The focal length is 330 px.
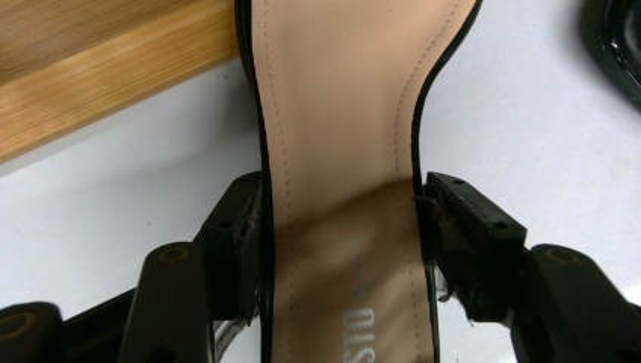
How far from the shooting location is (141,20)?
0.12 metres

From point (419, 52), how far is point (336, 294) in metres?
0.07

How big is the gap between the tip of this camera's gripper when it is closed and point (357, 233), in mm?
24

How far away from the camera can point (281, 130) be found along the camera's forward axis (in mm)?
90

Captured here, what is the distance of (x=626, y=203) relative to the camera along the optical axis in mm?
158

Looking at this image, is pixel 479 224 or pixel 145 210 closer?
pixel 479 224

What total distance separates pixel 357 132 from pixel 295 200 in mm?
26

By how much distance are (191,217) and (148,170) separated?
0.080ft

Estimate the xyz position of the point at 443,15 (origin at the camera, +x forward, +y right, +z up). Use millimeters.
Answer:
(91, 34, 46)

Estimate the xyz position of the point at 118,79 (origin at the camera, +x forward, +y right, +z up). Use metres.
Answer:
(0.114, -0.070, 0.036)

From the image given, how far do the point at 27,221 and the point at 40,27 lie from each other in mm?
71

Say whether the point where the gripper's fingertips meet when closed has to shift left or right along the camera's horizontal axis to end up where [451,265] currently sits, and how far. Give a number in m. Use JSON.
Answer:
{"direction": "right", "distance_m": 0.023}

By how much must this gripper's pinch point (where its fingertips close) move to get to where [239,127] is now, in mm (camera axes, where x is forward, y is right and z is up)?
(17, -42, 29)

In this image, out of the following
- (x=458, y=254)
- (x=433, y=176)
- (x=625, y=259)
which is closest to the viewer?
(x=458, y=254)

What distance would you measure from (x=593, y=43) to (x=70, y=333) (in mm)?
210

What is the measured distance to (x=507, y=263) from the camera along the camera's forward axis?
0.07m

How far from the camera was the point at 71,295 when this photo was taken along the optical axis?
13.0 centimetres

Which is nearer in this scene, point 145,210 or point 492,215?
point 492,215

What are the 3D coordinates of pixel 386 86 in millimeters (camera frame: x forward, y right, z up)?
(92, 18, 27)

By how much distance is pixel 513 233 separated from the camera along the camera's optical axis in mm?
70

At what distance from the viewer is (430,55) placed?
92 mm

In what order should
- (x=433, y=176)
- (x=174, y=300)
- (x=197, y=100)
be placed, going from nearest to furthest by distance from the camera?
(x=174, y=300) → (x=433, y=176) → (x=197, y=100)

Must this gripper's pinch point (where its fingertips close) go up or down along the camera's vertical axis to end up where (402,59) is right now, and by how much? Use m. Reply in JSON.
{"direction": "up", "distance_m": 0.042}

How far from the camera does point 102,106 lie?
0.11 metres

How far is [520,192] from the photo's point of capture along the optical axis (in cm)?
15.0

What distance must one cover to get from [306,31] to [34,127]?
99 millimetres

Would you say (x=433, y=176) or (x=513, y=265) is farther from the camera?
(x=433, y=176)
